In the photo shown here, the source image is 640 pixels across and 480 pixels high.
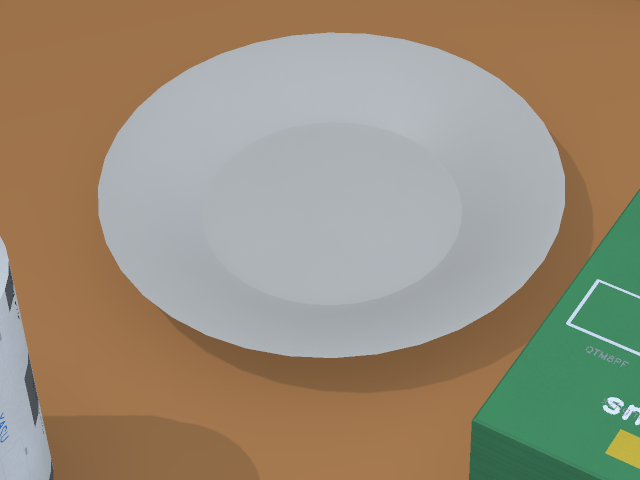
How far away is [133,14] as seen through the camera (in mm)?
791

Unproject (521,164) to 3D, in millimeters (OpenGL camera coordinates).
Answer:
(76, 28, -698)

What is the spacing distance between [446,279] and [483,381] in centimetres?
4.3

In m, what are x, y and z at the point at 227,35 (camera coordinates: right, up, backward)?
(-0.039, 0.086, -0.779)

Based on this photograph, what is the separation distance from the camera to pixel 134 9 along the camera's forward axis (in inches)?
31.23

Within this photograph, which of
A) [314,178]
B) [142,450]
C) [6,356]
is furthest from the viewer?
[314,178]

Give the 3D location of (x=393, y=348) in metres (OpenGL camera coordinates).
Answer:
(0.025, -0.037, -0.630)

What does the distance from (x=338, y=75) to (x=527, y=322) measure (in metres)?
0.140

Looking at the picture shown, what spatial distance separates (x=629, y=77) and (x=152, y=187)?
20.2cm

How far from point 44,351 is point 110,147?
90 mm

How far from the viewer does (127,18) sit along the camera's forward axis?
31.06 inches

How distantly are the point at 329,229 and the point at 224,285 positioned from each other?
49 mm

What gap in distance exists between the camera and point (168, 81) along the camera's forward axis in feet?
2.492

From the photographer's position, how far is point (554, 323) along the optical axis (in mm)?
570

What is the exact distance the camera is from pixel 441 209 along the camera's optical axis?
697mm

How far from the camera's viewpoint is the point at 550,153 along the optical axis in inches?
27.38

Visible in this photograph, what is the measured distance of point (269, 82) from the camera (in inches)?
29.05

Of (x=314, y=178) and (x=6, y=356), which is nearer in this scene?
(x=6, y=356)

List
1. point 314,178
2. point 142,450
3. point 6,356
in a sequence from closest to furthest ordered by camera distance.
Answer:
point 6,356 → point 142,450 → point 314,178

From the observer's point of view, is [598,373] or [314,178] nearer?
[598,373]

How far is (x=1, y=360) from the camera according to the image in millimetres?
542

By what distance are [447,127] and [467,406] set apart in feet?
0.435

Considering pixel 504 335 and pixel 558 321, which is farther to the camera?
pixel 504 335
